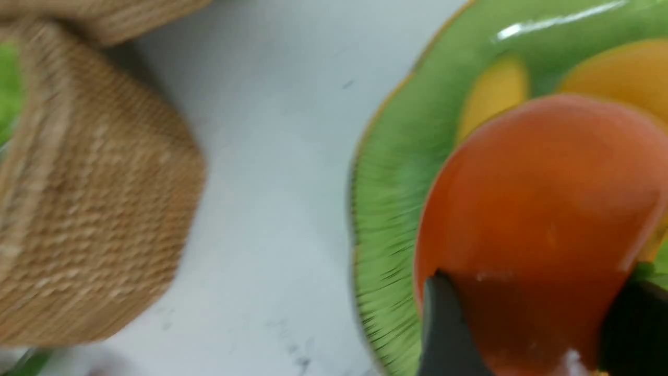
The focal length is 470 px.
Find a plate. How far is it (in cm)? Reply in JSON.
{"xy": [555, 33], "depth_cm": 24.9}
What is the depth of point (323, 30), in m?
0.343
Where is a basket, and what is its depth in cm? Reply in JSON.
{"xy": [103, 165], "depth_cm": 25.8}
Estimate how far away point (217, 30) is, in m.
0.386
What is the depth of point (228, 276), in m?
0.317
